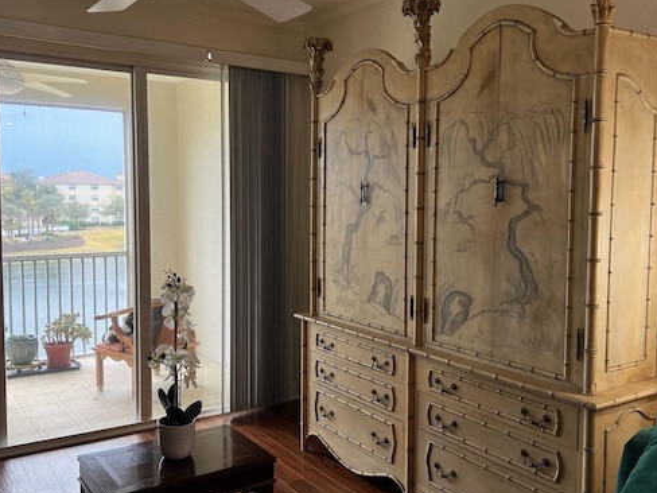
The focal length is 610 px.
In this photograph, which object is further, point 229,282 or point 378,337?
point 229,282

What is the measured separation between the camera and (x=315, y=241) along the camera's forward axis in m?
3.45

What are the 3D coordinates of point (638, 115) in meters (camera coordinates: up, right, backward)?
(0.46, 1.08, -2.18)

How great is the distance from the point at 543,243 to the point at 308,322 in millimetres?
1564

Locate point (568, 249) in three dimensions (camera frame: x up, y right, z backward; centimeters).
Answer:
(-1, 84, -219)

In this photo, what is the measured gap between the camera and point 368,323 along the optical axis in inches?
123

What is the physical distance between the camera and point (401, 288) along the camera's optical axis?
2.90 metres

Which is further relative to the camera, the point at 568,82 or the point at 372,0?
the point at 372,0

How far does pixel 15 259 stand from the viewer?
341cm

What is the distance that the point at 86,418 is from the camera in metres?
3.71

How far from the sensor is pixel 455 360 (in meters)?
2.60

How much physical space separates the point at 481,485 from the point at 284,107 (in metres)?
2.70

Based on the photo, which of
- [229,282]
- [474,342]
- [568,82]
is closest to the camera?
[568,82]

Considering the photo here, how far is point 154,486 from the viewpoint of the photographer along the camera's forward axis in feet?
6.53

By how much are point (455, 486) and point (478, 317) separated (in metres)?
0.74

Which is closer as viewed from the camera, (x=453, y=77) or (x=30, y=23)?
(x=453, y=77)

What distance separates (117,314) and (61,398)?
1.95 ft

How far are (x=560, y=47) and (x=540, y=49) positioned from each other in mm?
79

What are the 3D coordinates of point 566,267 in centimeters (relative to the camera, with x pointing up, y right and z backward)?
(-7, 84, -221)

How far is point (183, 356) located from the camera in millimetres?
2218

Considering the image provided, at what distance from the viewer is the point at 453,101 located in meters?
2.61

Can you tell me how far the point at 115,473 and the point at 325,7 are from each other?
10.3 feet

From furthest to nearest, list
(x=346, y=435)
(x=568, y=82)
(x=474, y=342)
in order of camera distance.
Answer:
1. (x=346, y=435)
2. (x=474, y=342)
3. (x=568, y=82)
